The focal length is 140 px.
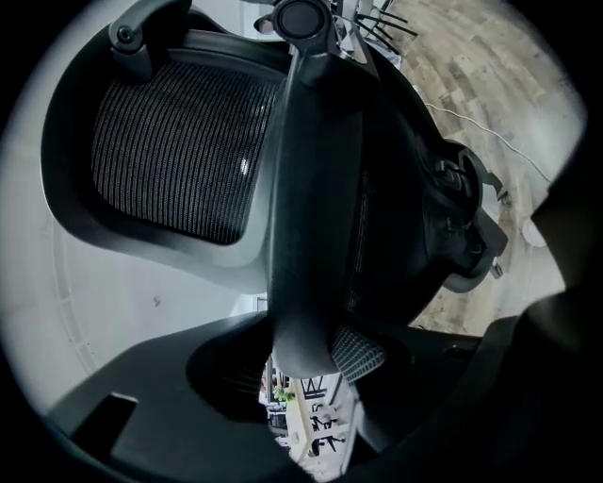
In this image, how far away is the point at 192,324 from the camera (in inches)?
90.21
